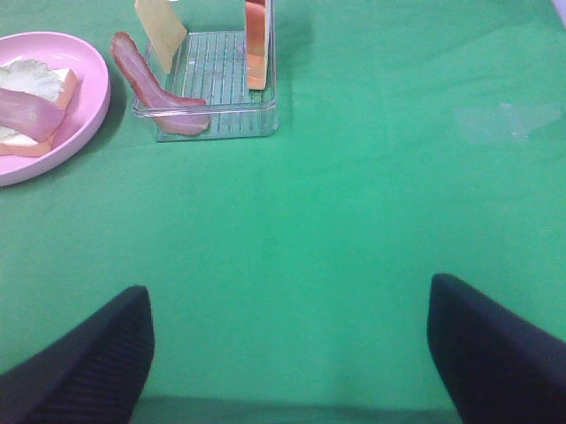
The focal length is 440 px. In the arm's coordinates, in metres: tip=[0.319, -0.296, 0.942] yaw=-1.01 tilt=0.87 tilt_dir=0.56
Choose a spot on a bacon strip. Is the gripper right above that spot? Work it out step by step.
Bacon strip: at (28, 114)
Where the gripper would land: (274, 389)
Error right in the image ~ -0.231 m
Error up in the image ~ 0.241 m
Image right, in the arm's axes = (cos(yaw), sin(yaw)) = (cos(-1.01), sin(-1.01)) = (0.532, -0.847)
Image up, in the arm's axes = (-sin(yaw), cos(yaw)) = (0.847, 0.532)
Move = error right * image right + error up * image up = -0.231 * (0.532, -0.847) + 0.241 * (0.847, 0.532) = (0.081, 0.324) m
Goal = tip + move = (0.319, -0.296) + (0.081, 0.324) = (0.400, 0.028) m
Distance to move = sqrt(0.081**2 + 0.324**2) = 0.334 m
Lined up (within 0.02 m)? 0.334 >= 0.02, so no
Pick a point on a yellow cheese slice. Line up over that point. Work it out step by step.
Yellow cheese slice: at (165, 31)
Where the gripper would land: (274, 389)
Error right in the image ~ -0.117 m
Error up in the image ~ 0.356 m
Image right, in the arm's axes = (cos(yaw), sin(yaw)) = (cos(-1.01), sin(-1.01)) = (0.532, -0.847)
Image up, in the arm's axes = (-sin(yaw), cos(yaw)) = (0.847, 0.532)
Move = error right * image right + error up * image up = -0.117 * (0.532, -0.847) + 0.356 * (0.847, 0.532) = (0.239, 0.288) m
Goal = tip + move = (0.319, -0.296) + (0.239, 0.288) = (0.558, -0.008) m
Distance to move = sqrt(0.239**2 + 0.288**2) = 0.374 m
Lined up already (within 0.02 m)? 0.374 >= 0.02, so no
